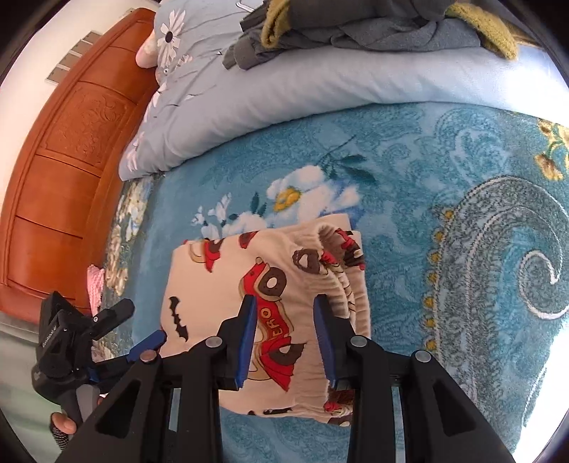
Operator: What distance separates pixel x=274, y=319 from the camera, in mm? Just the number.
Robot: 138
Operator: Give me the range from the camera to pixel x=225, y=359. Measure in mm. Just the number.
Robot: 72
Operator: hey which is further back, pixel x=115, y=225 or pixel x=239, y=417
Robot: pixel x=115, y=225
